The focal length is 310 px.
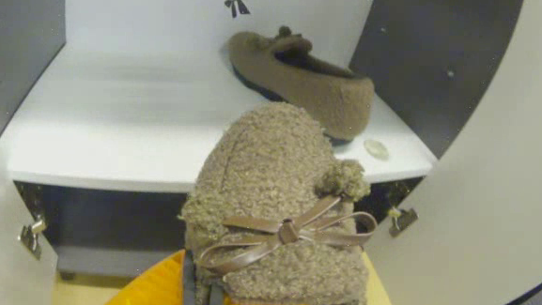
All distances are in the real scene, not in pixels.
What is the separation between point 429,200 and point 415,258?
0.161m

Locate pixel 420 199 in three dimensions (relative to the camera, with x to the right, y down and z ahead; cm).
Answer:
(34.4, 13.0, 61.8)

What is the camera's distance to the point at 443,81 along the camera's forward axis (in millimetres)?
543

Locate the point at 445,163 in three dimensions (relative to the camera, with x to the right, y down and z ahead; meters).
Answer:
(0.373, 0.043, 0.558)

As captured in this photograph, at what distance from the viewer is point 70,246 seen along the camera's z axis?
1.639ft

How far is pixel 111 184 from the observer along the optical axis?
1.093 ft

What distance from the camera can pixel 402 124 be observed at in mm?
655

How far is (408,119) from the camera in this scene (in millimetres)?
646

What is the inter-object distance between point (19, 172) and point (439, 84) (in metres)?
0.753

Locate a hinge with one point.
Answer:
(32,232)

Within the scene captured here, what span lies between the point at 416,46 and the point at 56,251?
919 mm

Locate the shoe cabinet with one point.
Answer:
(118, 131)

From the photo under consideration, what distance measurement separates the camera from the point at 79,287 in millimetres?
504

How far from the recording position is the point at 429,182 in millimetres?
593

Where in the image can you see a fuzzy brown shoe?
[273, 206]

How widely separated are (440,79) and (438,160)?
0.617 feet

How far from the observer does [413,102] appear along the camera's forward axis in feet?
2.049
